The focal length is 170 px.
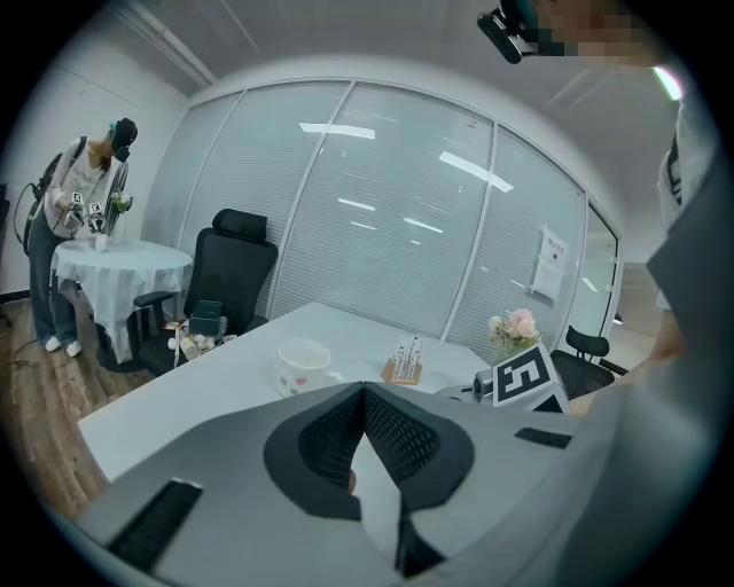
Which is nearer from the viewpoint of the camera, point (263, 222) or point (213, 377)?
point (213, 377)

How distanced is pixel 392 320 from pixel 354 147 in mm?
1108

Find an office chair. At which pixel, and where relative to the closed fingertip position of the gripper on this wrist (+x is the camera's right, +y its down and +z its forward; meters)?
(234, 271), offset (-0.789, -0.186, 0.763)

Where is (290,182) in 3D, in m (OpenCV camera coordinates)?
(-0.487, -0.708, 0.943)

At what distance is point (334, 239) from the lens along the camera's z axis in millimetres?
973

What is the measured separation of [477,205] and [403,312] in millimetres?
812

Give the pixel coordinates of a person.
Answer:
(70,217)

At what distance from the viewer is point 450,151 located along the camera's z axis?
2.824 feet

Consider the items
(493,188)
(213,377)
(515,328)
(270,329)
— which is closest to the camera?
(213,377)

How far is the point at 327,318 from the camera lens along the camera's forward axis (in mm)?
798

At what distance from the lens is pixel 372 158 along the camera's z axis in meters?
0.899

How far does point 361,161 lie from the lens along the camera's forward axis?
905 millimetres

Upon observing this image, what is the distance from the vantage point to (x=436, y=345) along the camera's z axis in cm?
89.0

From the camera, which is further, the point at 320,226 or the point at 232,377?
the point at 320,226

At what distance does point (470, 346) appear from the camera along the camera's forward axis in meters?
1.010

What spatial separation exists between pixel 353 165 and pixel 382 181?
0.208 meters

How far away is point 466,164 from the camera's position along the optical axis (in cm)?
86.5

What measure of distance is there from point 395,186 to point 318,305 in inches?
32.49

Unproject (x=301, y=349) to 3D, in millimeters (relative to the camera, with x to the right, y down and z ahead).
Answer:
(-138, 117, 340)
